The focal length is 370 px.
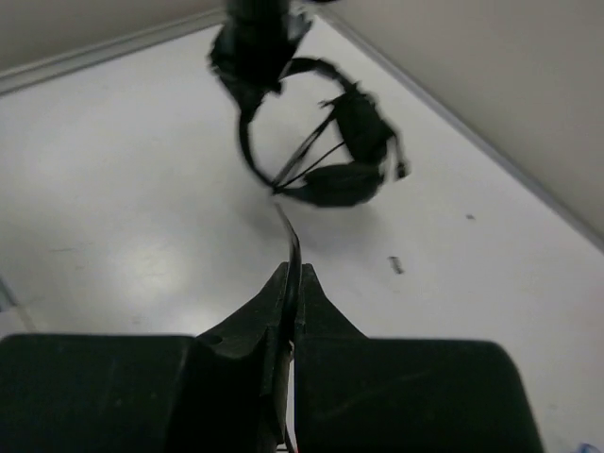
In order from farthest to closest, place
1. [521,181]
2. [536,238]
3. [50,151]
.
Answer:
[521,181] > [536,238] > [50,151]

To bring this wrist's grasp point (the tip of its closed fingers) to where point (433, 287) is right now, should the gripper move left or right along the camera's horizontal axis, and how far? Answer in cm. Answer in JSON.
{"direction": "right", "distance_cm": 17.4}

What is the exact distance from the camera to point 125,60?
0.607 m

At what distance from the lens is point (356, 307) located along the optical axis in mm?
471

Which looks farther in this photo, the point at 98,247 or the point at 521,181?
the point at 521,181

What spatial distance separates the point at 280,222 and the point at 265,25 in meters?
0.255

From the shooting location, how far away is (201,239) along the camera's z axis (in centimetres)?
47.8

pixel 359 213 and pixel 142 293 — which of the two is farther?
pixel 359 213

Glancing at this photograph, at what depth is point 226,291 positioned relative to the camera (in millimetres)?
451

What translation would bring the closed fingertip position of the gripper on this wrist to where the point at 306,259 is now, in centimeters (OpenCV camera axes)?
(0.0, 2.8, 34.2)

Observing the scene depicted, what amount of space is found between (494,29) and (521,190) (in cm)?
27.3

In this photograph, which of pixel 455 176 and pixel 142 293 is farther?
pixel 455 176

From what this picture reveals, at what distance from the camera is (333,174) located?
16.12 inches

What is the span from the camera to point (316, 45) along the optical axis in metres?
0.718

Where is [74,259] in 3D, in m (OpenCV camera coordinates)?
(-0.281, 0.042, 0.436)

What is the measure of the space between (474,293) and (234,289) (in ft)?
1.069

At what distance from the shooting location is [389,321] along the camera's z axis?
47.0cm

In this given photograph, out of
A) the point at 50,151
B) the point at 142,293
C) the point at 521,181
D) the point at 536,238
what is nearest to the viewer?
the point at 142,293

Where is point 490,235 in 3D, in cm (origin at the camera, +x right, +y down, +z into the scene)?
(27.7, 1.8, 56.7)

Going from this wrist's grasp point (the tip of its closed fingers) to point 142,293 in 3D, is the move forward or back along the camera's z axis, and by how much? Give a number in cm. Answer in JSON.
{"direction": "forward", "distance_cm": 28.2}

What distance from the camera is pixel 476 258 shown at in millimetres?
542

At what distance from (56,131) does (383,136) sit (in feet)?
1.488

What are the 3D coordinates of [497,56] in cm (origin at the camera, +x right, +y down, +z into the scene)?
(32.2, -28.8, 62.9)

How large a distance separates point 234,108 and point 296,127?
0.106 m

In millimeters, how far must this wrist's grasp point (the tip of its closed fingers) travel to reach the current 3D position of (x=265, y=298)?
46

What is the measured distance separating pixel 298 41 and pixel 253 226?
9.42 inches

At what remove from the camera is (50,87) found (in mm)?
555
